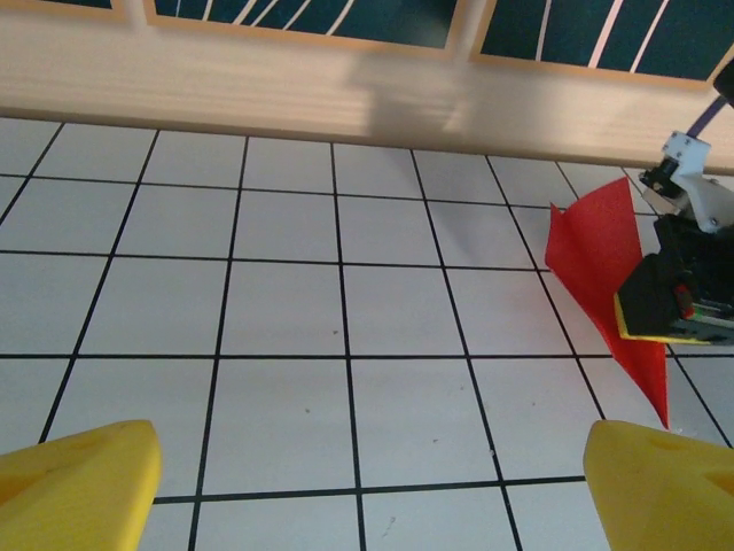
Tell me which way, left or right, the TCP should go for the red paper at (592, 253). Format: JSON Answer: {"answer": "right"}
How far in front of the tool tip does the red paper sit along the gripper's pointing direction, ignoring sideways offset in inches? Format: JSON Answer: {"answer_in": 10.8}
